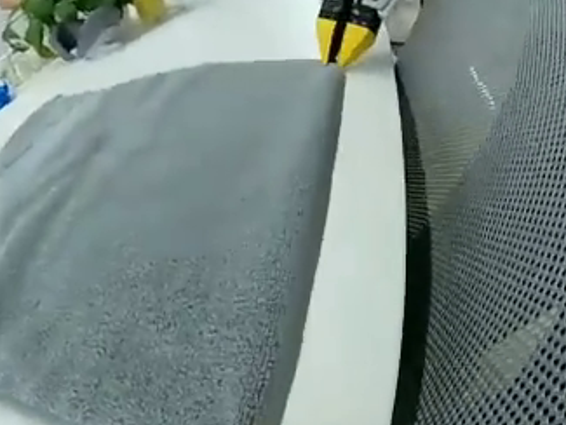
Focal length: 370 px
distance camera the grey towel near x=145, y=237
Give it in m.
0.195

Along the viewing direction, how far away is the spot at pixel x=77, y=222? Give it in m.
0.215

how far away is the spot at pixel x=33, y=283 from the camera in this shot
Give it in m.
0.181

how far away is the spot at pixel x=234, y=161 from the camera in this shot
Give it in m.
0.236

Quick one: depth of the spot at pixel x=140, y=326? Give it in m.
0.152

